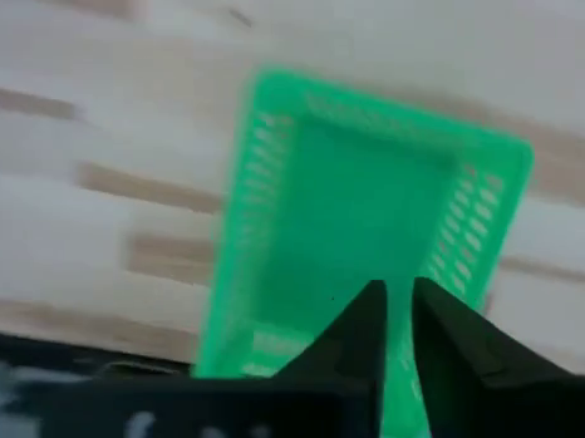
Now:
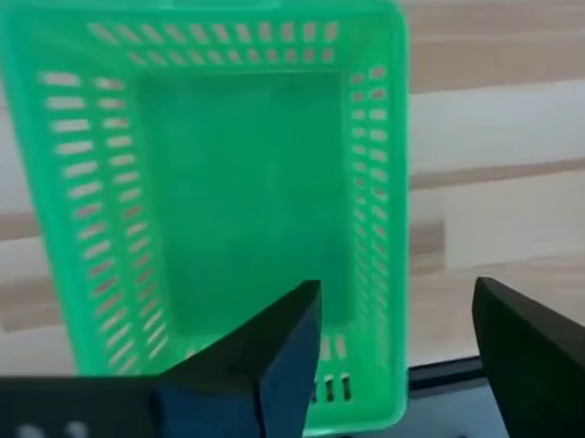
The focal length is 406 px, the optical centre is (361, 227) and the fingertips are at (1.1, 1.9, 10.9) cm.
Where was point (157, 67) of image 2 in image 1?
[323, 114]
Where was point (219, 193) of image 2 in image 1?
[329, 218]
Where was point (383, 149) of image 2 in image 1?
[484, 225]
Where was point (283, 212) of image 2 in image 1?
[373, 246]
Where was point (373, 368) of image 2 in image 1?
[406, 393]
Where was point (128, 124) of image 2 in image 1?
[286, 149]
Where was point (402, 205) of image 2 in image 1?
[488, 272]
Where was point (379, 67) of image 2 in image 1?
[497, 178]
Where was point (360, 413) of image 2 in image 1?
[391, 429]
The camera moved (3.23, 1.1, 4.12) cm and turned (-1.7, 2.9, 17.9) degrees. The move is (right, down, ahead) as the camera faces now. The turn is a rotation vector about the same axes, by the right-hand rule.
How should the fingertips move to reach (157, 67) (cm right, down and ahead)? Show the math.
Match in image 1: (323, 114)
Lens distortion: small
With the camera's turn undone = (323, 114) rotated by (1.7, -2.9, -17.9) degrees = (267, 121)
Shift in x = 267 - 157 = 110 px
Pixels from centre = 267 - 361 = -94 px
Depth = (focal length · move right - pixels from centre · move ahead) / shift = (406 · 3.23 - (-94) · 4.12) / 110 = (1311.38 - (-387.28)) / 110 = 1698.66 / 110 = 15.4 cm
Right of the camera = (x - centre x) · depth / focal length = (157 - 361) · 15.4 / 406 = -7.7 cm
Down from the camera = (y - centre y) · depth / focal length = (67 - 227) · 15.4 / 406 = -6.1 cm
From the fingertips = (right, down, depth) - fingertips = (-7.7, -6.1, 15.4) - (1.1, 1.9, 10.9) = (-8.8, -8.0, 4.5) cm
If I closed now, would that point be between the fingertips? no
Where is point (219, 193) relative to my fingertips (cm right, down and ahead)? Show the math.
Match in image 1: (329, 218)
Lens distortion: small
With the camera's turn undone = (329, 218) rotated by (1.7, -2.9, -17.9) degrees = (305, 220)
Shift in x = 305 - 219 = 86 px
Pixels from centre = 305 - 361 = -56 px
Depth = (focal length · move right - pixels from centre · move ahead) / shift = (406 · 3.23 - (-56) · 4.12) / 86 = (1311.38 - (-230.72)) / 86 = 1542.1 / 86 = 17.9 cm
Right of the camera = (x - centre x) · depth / focal length = (219 - 361) · 17.9 / 406 = -6.3 cm
Down from the camera = (y - centre y) · depth / focal length = (193 - 227) · 17.9 / 406 = -1.5 cm
From the fingertips = (right, down, depth) - fingertips = (-6.3, -1.5, 17.9) - (1.1, 1.9, 10.9) = (-7.4, -3.4, 7.0) cm
If I closed now, would that point be between the fingertips? no
